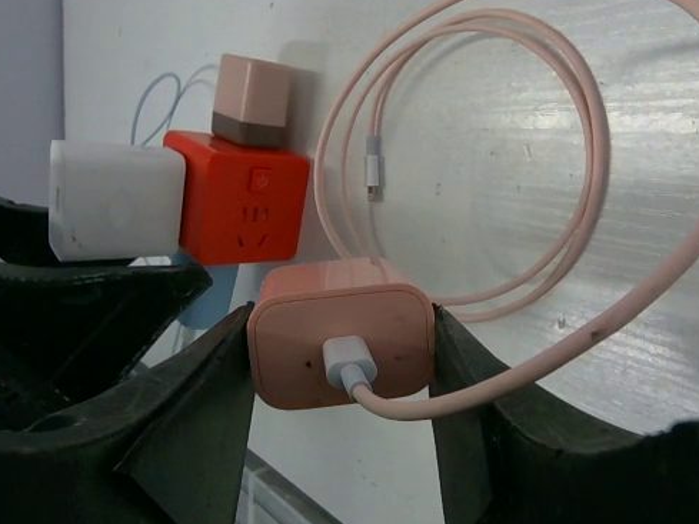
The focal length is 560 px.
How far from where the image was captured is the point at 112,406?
0.09 m

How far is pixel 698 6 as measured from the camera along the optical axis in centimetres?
15.2

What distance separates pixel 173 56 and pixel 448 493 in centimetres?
42.0

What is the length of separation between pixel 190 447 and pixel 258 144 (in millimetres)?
226

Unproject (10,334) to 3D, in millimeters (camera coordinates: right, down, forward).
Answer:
(-135, 29, 226)

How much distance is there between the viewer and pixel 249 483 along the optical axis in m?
0.37

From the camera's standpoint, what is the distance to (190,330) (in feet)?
1.44

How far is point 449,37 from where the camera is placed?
223mm

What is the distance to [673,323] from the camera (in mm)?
164

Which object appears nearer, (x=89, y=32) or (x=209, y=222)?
(x=209, y=222)

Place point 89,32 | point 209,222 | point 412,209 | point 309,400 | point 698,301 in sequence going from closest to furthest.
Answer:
point 309,400
point 698,301
point 412,209
point 209,222
point 89,32

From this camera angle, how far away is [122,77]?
1.761 feet

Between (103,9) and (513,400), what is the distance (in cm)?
62.3

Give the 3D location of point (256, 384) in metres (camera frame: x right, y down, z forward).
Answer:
(-0.021, 0.028, 0.128)

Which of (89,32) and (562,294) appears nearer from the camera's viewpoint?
(562,294)

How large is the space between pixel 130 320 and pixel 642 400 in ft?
0.67

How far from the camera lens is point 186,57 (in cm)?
41.9

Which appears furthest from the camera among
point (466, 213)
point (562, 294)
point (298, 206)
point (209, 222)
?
point (298, 206)

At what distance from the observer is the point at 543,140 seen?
0.19m

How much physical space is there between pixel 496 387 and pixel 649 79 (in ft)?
0.41

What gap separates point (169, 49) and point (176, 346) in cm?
24.0

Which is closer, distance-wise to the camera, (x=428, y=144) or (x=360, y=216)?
(x=428, y=144)

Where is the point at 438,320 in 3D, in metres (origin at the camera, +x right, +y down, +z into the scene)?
(0.021, 0.014, 0.132)
